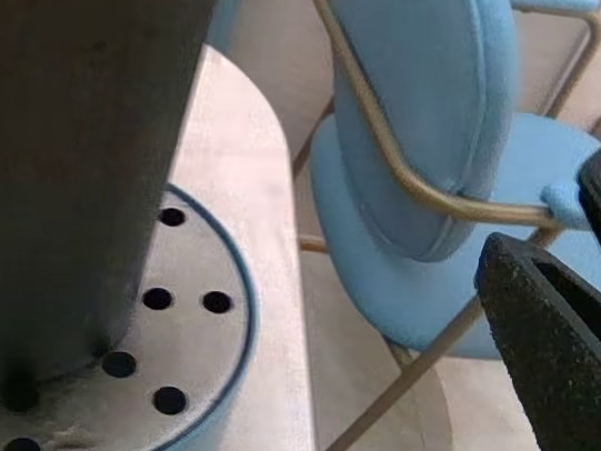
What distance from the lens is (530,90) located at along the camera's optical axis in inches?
51.51

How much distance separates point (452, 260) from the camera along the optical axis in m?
0.860

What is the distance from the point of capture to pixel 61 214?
0.130 metres

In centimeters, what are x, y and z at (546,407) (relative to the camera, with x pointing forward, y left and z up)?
(11.7, -3.6, -2.8)

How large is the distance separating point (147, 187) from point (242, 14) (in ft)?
3.604

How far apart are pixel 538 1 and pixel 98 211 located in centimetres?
114.8

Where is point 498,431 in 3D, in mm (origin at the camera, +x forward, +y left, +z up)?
(1265, -317, -344)

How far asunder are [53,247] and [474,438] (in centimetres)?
120.0

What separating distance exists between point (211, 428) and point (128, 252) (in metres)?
0.052

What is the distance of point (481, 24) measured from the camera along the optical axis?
625 mm

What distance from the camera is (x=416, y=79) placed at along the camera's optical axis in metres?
0.722

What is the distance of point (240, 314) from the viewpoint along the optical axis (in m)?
0.200

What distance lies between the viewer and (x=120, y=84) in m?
0.119

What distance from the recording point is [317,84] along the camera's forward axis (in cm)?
128.1

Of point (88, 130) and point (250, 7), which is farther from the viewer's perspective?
point (250, 7)

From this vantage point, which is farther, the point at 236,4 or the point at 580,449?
the point at 236,4

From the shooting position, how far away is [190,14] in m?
0.123

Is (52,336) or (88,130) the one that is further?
(52,336)

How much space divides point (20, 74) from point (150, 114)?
0.091ft

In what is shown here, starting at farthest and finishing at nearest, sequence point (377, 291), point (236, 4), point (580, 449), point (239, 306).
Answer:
point (236, 4) → point (377, 291) → point (239, 306) → point (580, 449)

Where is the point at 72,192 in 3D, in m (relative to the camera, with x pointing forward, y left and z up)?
(0.128, 0.042, 0.006)

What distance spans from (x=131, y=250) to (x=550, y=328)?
0.272 feet

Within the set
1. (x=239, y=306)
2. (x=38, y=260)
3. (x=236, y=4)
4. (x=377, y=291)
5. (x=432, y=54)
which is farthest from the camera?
(x=236, y=4)
